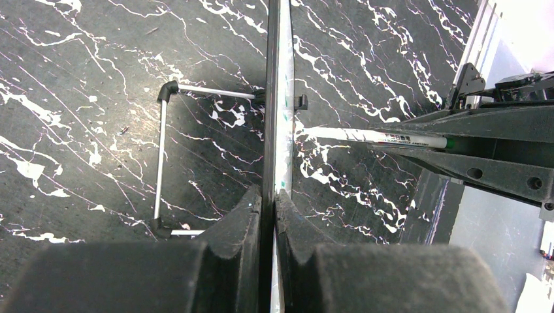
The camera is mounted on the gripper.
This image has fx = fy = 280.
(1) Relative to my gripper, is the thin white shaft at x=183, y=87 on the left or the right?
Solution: left
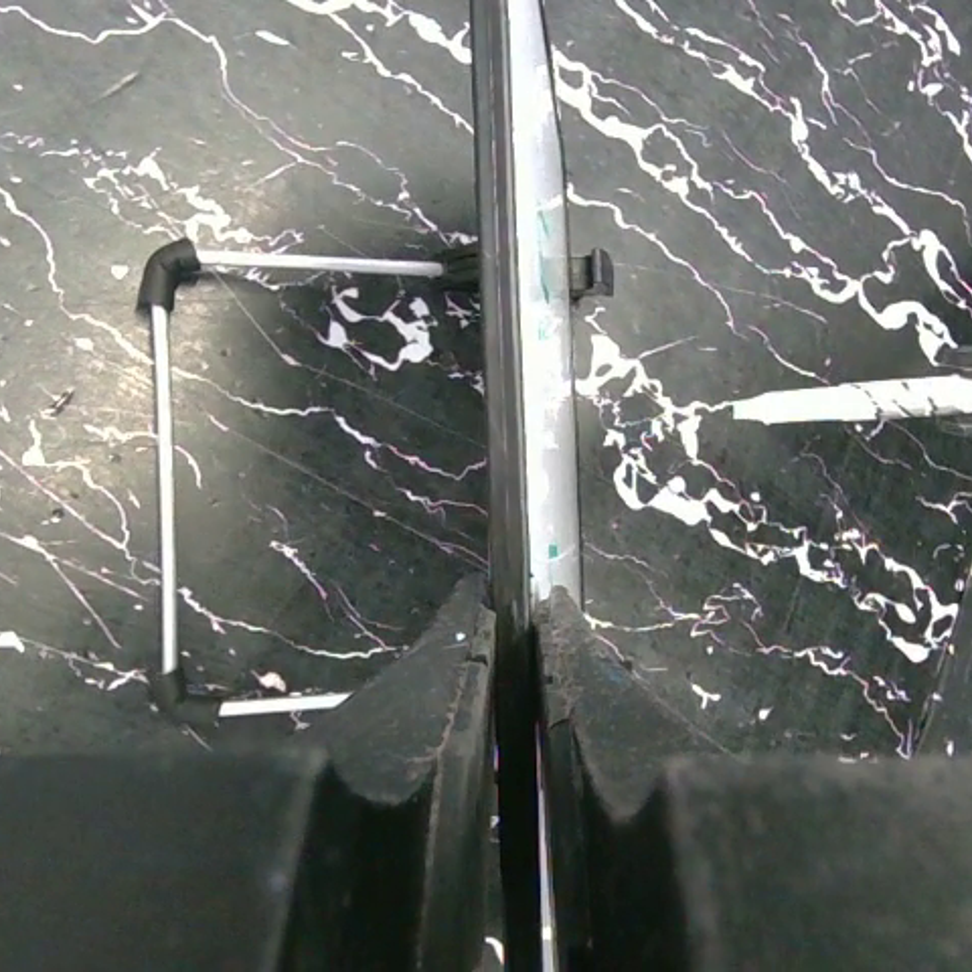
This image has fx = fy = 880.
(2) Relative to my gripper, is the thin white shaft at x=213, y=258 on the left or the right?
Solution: left
